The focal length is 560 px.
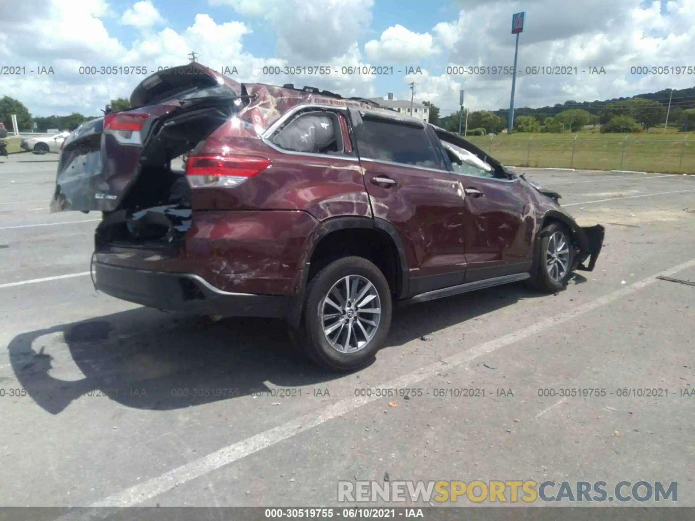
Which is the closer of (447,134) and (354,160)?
(354,160)

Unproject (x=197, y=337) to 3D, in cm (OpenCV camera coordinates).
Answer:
(-126, 64, 469)

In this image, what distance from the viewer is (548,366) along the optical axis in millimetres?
4176

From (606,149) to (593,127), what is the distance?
34081 mm

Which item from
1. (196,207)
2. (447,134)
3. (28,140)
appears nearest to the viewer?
(196,207)

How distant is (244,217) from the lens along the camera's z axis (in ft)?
11.3

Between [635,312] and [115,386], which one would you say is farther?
[635,312]

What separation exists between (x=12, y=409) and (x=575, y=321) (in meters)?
4.56

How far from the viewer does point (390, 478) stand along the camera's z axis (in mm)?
2854

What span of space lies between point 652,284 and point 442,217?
11.0 feet

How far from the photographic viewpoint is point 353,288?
4012 mm

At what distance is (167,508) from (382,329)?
203cm

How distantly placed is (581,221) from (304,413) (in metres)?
9.07

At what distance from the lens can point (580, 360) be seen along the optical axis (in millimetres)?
4285

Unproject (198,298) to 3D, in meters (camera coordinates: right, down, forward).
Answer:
(-0.92, 0.24, 3.45)

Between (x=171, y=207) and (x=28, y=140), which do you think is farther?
(x=28, y=140)

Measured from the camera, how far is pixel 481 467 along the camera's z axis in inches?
116

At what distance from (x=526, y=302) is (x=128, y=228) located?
392 centimetres

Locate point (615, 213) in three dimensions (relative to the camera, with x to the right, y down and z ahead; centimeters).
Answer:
(594, -104, 1233)

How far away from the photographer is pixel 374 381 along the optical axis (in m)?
3.93

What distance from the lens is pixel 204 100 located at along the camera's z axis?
12.0 feet

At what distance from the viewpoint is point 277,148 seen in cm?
360

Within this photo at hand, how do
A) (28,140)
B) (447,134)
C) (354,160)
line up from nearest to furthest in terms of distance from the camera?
(354,160) < (447,134) < (28,140)
